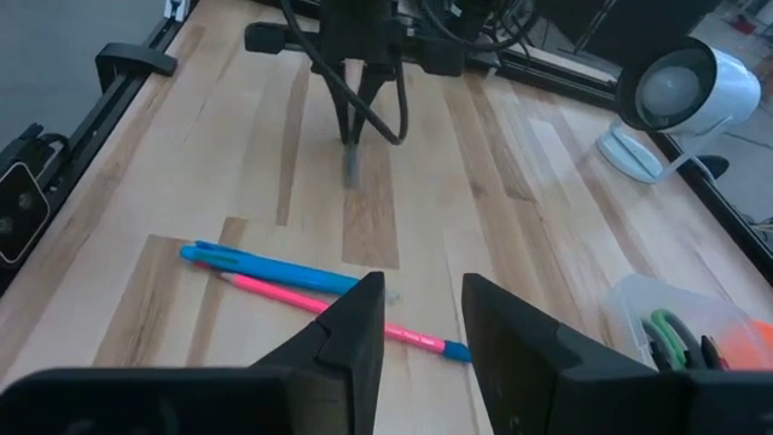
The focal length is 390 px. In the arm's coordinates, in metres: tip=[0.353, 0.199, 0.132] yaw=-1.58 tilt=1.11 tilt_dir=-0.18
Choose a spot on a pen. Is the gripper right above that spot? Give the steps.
Pen: pixel (352, 167)
Spot straight below the gripper: (317, 425)
Error right in the image ~ 0.006 m
Error up in the image ~ 0.222 m
Image right, in the arm's axes = (cos(yaw), sin(yaw)) = (cos(-1.58), sin(-1.58)) = (-0.009, -1.000)
Image up, in the arm's axes = (-sin(yaw), cos(yaw)) = (1.000, -0.009)
Move = error right * image right + error up * image up = 0.006 * (-0.009, -1.000) + 0.222 * (1.000, -0.009) = (0.222, -0.008) m
Target = tip + move = (0.353, 0.199) + (0.222, -0.008) = (0.575, 0.191) m
Distance to move = sqrt(0.222**2 + (-0.008)**2) = 0.222 m
Lined up (within 0.02 m)? 0.222 >= 0.02, so no
